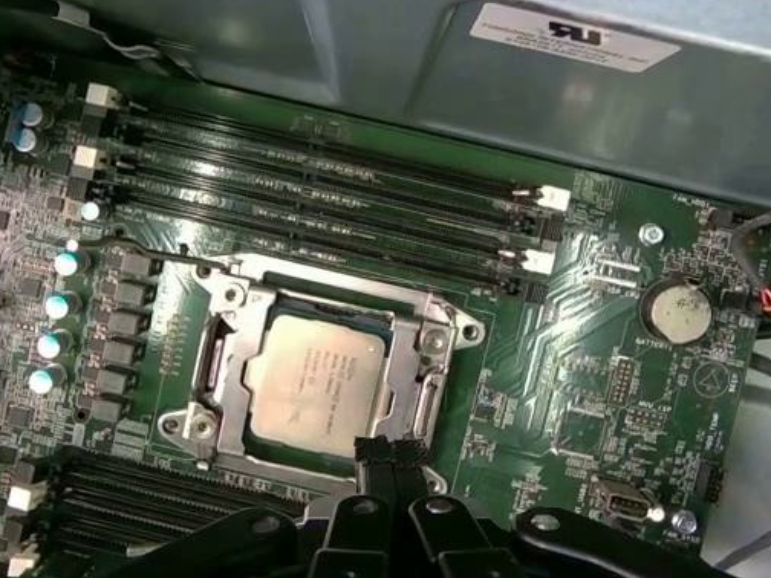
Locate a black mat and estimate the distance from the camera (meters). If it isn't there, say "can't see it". can't see it
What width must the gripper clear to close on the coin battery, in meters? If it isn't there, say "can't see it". The real width of the coin battery is roughly 0.02m.
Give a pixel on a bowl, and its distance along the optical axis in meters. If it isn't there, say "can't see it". can't see it
